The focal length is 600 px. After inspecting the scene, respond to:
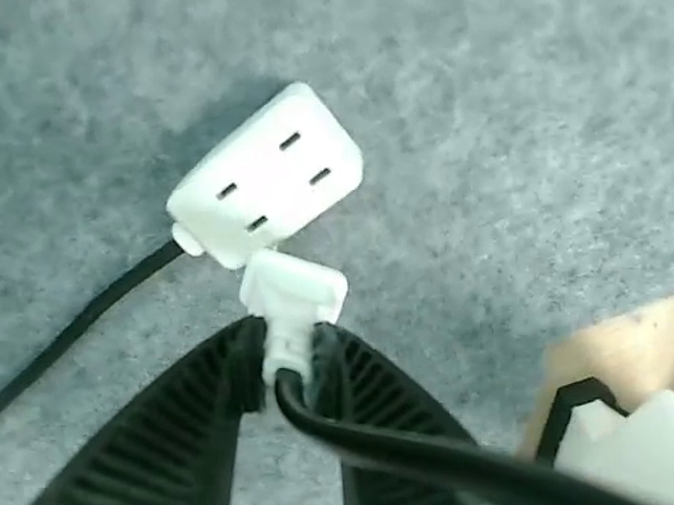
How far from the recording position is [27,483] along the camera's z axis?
0.22 metres

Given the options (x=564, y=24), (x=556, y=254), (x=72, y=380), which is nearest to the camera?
(x=564, y=24)

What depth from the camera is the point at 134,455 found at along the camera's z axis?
0.09 meters

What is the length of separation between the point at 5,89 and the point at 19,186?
0.092ft

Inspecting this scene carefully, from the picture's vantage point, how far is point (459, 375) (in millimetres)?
202

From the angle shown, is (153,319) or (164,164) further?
(153,319)

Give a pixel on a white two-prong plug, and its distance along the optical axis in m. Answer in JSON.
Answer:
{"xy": [291, 297], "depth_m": 0.146}

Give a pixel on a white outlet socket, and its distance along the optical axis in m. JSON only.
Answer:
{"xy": [269, 177], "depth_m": 0.154}

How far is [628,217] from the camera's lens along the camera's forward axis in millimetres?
177

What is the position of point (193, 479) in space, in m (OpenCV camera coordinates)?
(-0.021, 0.033, 0.088)

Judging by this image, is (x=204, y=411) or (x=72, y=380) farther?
(x=72, y=380)

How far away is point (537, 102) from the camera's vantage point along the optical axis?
0.16m

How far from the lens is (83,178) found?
17.2cm

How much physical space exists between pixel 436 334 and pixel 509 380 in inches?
1.23

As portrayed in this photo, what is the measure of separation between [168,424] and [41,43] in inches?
4.44

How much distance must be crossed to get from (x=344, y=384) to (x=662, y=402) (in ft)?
0.42

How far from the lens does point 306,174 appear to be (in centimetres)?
15.5

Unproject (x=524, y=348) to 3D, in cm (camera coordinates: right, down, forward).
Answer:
(6.1, 3.1, 19.7)

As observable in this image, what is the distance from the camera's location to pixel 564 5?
0.498ft
